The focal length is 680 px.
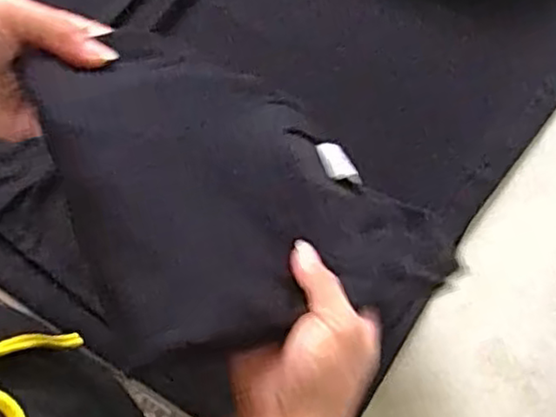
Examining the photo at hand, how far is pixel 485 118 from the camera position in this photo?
24.05 inches

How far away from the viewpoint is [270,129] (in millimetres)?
461

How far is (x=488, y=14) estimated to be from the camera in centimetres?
61.5

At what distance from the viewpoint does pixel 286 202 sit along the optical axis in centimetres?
43.1

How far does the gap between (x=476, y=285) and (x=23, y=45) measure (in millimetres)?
406

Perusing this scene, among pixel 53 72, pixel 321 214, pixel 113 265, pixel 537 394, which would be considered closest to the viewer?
pixel 113 265

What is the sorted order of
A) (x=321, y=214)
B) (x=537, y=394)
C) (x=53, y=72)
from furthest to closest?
(x=537, y=394) > (x=321, y=214) > (x=53, y=72)

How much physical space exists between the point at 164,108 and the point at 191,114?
0.061 feet

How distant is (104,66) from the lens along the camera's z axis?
15.44 inches

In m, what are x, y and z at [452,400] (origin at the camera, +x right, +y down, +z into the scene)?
(0.146, 0.160, 0.562)

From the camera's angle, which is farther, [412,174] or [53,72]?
[412,174]

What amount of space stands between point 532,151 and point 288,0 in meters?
0.265

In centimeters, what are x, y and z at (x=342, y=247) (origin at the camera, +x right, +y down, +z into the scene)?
(4.1, 2.5, 43.4)

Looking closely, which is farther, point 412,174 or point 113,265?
point 412,174

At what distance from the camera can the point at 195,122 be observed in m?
0.415

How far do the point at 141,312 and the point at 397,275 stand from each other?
0.594 feet

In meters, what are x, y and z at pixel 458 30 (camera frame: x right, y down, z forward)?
(0.164, -0.160, 0.616)

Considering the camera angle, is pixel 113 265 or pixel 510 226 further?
pixel 510 226

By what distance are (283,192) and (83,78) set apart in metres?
0.138

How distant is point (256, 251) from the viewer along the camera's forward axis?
391 millimetres

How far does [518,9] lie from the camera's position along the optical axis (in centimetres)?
62.0

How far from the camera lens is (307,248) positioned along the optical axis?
1.360ft

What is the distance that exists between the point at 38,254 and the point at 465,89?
40.3 cm
